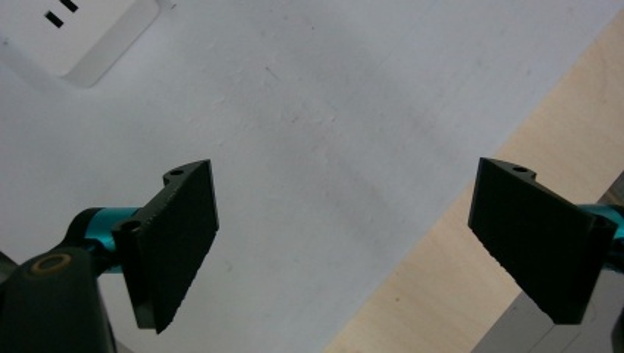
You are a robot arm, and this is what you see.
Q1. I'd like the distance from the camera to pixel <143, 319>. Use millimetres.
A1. The depth is 67 mm.

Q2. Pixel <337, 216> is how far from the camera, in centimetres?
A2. Estimated at 26.2 cm.

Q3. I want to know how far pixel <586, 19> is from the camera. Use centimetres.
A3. The depth is 27.9 cm.

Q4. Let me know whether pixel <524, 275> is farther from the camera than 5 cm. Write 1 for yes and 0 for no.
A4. 1

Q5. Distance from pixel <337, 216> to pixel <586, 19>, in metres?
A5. Just about 0.279 m.

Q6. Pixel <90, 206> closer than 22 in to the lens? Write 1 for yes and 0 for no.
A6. 1

